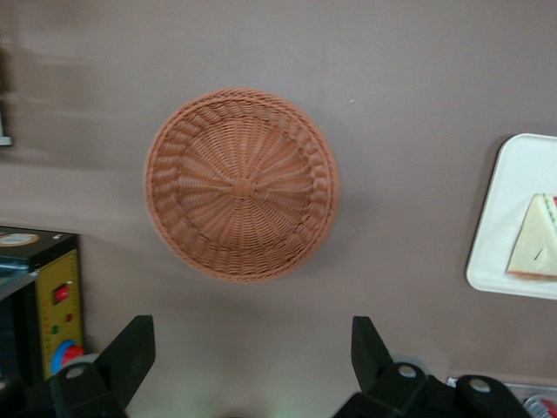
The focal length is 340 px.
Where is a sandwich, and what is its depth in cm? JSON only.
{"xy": [535, 248], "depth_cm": 56.5}
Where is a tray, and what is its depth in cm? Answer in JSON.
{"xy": [500, 236], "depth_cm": 56.1}
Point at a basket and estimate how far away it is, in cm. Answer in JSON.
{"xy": [242, 183], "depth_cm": 54.1}
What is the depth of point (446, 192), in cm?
54.9
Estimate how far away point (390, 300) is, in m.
0.599
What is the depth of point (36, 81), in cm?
52.8
